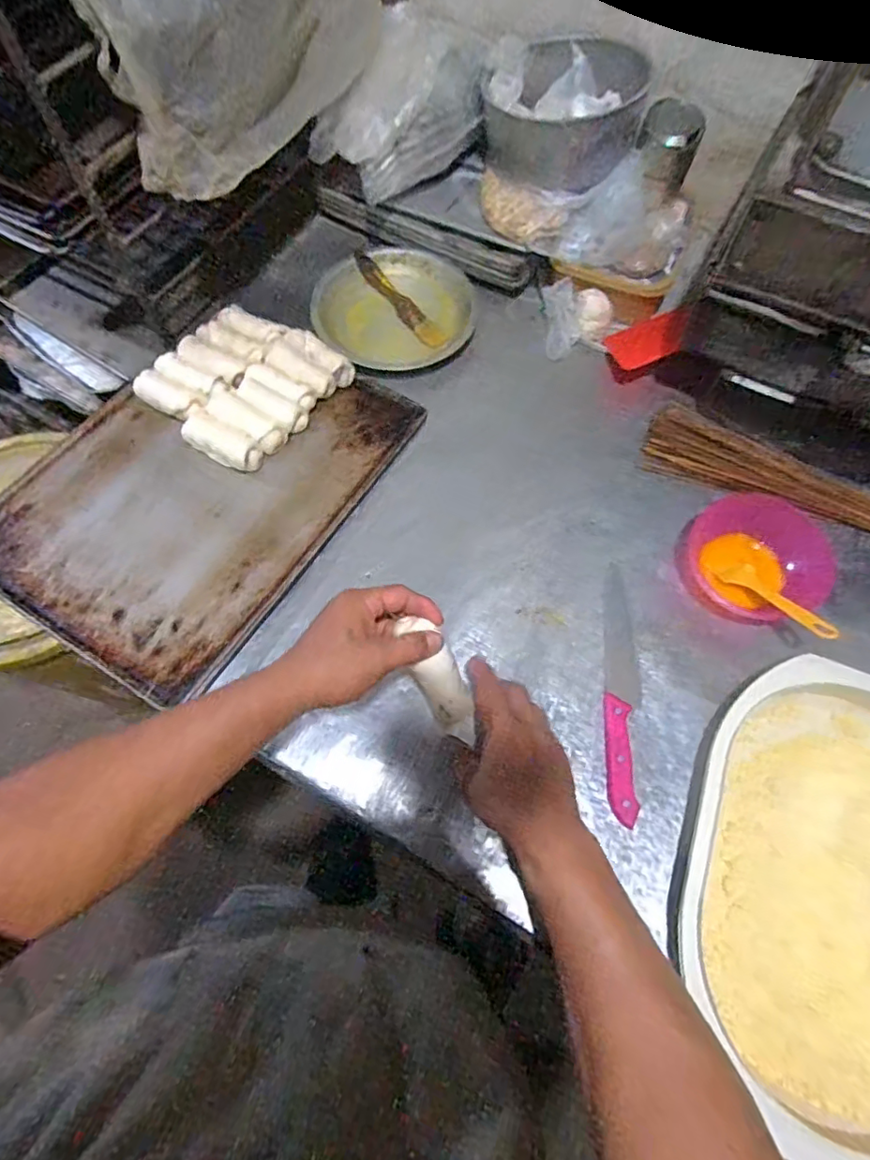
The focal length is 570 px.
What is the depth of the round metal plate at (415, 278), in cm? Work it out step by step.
Edge pixels: (310, 310), (475, 310)
Real size parallel to the image plane ~ 22.3 cm
Size in the image = 475 - 310 = 165 px
Distance = focal length * real size / size in the image = 570 * 22.3 / 165 = 77.0 cm
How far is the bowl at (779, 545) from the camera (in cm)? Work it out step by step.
Edge pixels: (677, 558), (835, 558)
Real size parallel to the image plane ~ 16.8 cm
Size in the image = 835 - 677 = 158 px
Distance = focal length * real size / size in the image = 570 * 16.8 / 158 = 60.6 cm
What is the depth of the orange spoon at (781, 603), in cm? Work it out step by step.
Edge pixels: (711, 570), (836, 639)
Real size parallel to the image plane ~ 14.2 cm
Size in the image = sqrt((836 - 711)**2 + (639 - 570)**2) = 143 px
Distance = focal length * real size / size in the image = 570 * 14.2 / 143 = 56.6 cm
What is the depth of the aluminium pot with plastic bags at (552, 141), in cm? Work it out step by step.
Edge pixels: (482, 110), (645, 110)
Real size parallel to the image plane ~ 20.3 cm
Size in the image = 645 - 482 = 163 px
Distance = focal length * real size / size in the image = 570 * 20.3 / 163 = 71.0 cm
